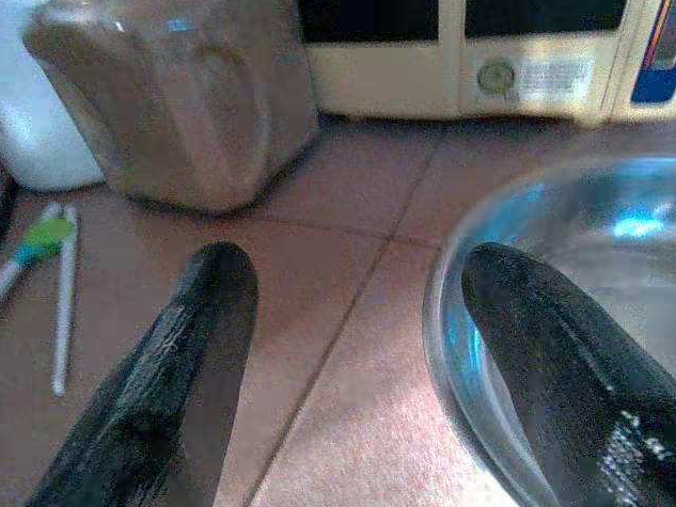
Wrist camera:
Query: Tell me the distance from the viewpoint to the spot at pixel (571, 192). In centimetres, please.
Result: Roughly 18.1cm.
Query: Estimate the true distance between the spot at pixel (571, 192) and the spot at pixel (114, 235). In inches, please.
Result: roughly 9.5in
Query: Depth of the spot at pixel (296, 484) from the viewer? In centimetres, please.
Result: 13.7cm, roughly.
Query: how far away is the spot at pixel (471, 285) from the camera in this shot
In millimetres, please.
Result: Its depth is about 102mm.
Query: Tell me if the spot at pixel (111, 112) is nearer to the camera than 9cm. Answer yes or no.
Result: no
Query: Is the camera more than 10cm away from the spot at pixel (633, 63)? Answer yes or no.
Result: yes
